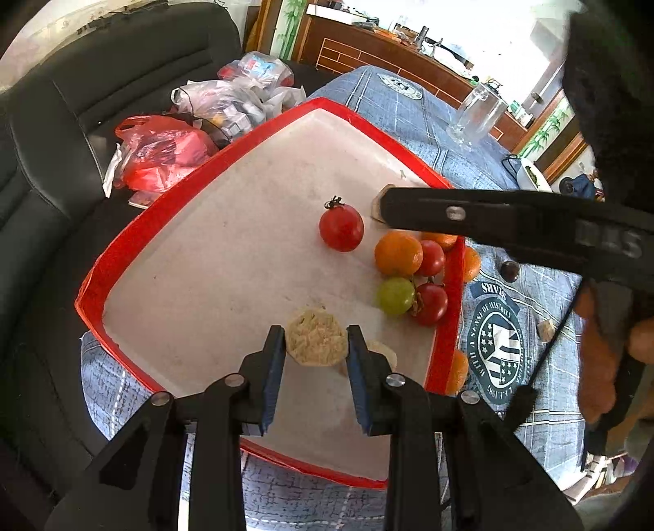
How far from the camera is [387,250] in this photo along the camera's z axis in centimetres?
17.1

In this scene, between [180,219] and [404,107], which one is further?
[404,107]

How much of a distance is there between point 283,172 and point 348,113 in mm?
122

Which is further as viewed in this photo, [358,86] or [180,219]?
[358,86]

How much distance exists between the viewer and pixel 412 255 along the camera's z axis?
6.68 inches

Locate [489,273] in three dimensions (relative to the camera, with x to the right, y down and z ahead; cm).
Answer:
(20.9, 0.7, 24.8)

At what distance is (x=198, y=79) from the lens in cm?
66.1

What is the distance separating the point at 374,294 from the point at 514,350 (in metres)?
0.20

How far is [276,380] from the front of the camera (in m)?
0.09

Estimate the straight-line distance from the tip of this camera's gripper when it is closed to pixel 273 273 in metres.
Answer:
0.05

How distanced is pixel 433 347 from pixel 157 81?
3.177 feet

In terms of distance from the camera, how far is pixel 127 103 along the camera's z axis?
47.0 cm

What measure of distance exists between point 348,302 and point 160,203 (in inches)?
5.26

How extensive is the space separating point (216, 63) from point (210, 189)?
99.8 centimetres

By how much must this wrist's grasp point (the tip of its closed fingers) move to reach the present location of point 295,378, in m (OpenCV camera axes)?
(-0.010, 0.027, 0.001)

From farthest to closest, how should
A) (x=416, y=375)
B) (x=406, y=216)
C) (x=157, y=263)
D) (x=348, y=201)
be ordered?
1. (x=348, y=201)
2. (x=416, y=375)
3. (x=157, y=263)
4. (x=406, y=216)

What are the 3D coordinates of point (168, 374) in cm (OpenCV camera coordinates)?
(-7.7, 5.6, 10.7)

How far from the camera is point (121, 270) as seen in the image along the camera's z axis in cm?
11.1

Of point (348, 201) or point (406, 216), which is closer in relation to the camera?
point (406, 216)

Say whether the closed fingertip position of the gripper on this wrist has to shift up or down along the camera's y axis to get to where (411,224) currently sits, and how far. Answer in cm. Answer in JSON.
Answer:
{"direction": "up", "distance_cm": 5.4}

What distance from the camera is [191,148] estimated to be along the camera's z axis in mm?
495

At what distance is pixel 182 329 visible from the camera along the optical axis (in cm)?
12.1

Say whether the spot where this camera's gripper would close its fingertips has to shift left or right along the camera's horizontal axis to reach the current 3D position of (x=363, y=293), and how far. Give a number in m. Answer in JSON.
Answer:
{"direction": "right", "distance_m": 0.034}

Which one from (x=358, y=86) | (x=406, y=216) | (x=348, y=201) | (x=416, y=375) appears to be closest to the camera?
(x=406, y=216)

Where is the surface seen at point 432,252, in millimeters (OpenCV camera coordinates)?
(93, -12, 185)

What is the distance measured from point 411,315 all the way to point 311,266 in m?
0.08

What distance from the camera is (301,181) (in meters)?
0.20
